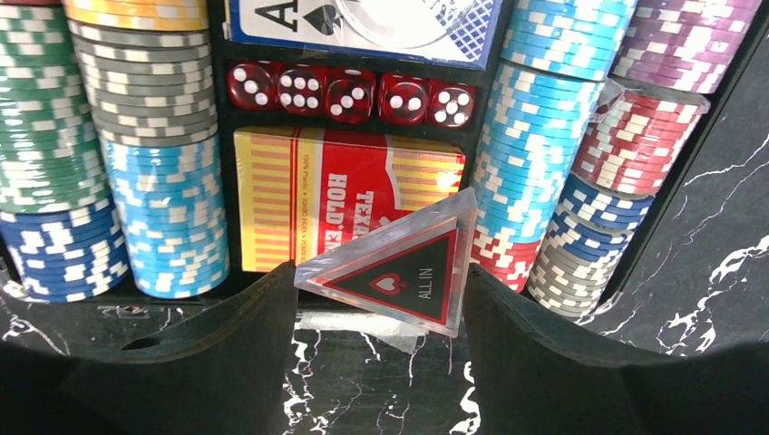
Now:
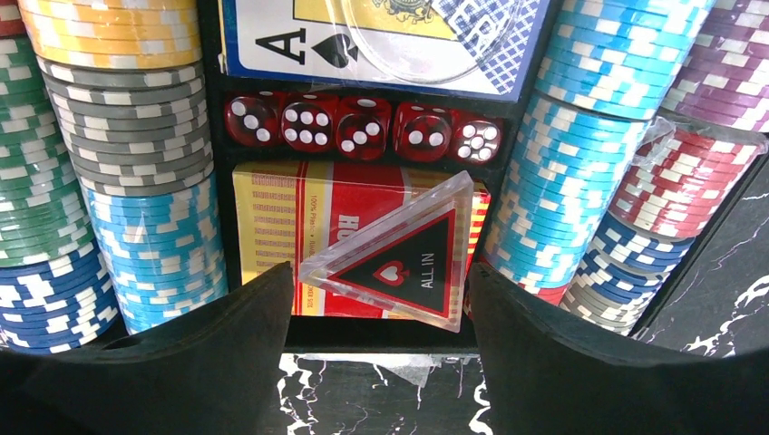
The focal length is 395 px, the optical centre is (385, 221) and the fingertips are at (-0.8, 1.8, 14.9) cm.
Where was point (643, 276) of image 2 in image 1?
[609, 234]
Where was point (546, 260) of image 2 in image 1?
[517, 215]
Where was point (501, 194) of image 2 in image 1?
[476, 157]
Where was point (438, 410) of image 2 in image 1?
[429, 387]
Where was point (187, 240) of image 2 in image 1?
[192, 192]
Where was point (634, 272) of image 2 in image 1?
[600, 230]
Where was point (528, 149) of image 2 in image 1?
[496, 111]
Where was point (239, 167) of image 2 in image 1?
[240, 129]
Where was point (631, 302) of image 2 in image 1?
[599, 260]
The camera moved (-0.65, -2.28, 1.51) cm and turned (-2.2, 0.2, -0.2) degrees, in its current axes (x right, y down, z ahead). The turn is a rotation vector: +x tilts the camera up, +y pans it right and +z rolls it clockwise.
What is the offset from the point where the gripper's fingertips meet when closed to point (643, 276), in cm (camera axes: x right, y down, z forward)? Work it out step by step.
Match in image 1: (609, 234)
Lens distortion: small
Without the rotation = (609, 234) rotated by (2.2, -0.2, 0.2) degrees = (607, 220)
Parallax in y = 220 - 276 = -56 px
Pixels from centre = 220 - 221 = -1 px
Depth = (focal length × move down - pixels from centre × move ahead) / parallax = (395 × (-2.28) - (-1) × 1.51) / (-56) = (-900.6 - (-1.51)) / (-56) = -899.09 / (-56) = 16.1 cm
Right of the camera ≈ 10.7 cm
Down from the camera ≈ 2.3 cm
Offset = (right, down, depth) - fingertips = (10.7, 2.3, 16.1) - (-0.8, 1.8, 14.9) = (11.5, 0.5, 1.2) cm
Between the fingers? no
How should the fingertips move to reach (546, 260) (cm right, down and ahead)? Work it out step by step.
Match in image 1: (517, 215)
Lens distortion: small
Without the rotation = (517, 215) rotated by (2.2, -0.2, 0.2) degrees = (516, 200)
Parallax in y = 200 - 260 = -60 px
Pixels from centre = 200 - 221 = -21 px
Depth = (focal length × move down - pixels from centre × move ahead) / parallax = (395 × (-2.28) - (-21) × 1.51) / (-60) = (-900.6 - (-31.71)) / (-60) = -868.89 / (-60) = 14.5 cm
Right of the camera = (x - centre x) × depth / focal length = (546 - 385) × 14.5 / 395 = 5.9 cm
Down from the camera = (y - centre y) × depth / focal length = (260 - 221) × 14.5 / 395 = 1.4 cm
Offset = (right, down, depth) - fingertips = (5.9, 1.4, 14.5) - (-0.8, 1.8, 14.9) = (6.7, -0.4, -0.4) cm
Between the fingers? no
